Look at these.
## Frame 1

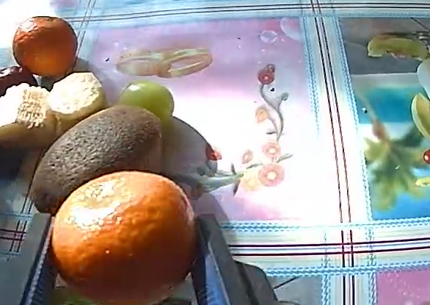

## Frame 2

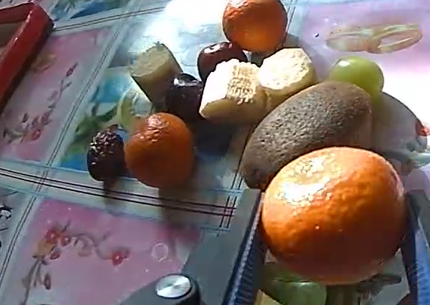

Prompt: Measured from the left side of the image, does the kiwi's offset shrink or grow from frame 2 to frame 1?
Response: Shrink

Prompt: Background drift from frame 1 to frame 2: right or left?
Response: Right

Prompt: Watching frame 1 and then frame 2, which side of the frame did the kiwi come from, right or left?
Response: Left

